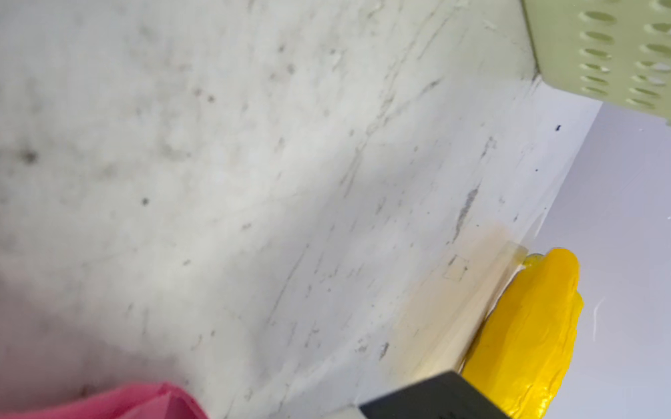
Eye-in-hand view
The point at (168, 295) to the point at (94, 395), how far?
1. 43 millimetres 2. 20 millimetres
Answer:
2. 20 millimetres
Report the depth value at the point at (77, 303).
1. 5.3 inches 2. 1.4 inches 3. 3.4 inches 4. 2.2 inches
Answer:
4. 2.2 inches
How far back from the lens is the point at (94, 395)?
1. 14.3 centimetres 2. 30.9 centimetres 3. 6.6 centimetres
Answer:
3. 6.6 centimetres
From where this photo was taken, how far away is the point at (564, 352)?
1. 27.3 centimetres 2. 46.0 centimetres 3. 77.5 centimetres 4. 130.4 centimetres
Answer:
2. 46.0 centimetres
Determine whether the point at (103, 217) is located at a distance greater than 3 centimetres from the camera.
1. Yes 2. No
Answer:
1. Yes
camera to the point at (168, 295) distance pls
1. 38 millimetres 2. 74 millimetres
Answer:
2. 74 millimetres
